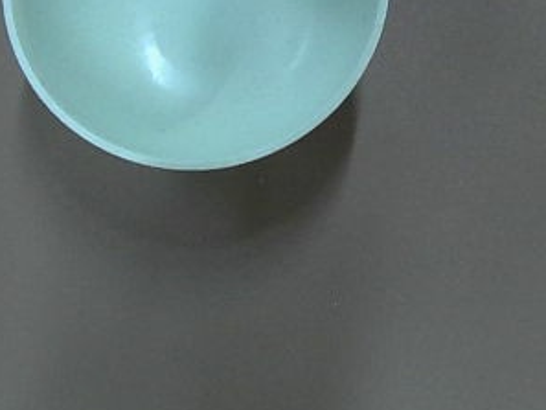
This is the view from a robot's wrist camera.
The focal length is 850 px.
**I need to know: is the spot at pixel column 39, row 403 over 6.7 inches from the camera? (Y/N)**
Y

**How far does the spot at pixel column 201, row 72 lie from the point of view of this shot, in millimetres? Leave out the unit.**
343

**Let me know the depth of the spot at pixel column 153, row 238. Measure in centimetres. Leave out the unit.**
34.7

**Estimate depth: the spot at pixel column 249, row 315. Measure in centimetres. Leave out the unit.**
34.3

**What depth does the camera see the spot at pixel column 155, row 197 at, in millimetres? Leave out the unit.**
348

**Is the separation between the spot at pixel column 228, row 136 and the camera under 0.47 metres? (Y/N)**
Y

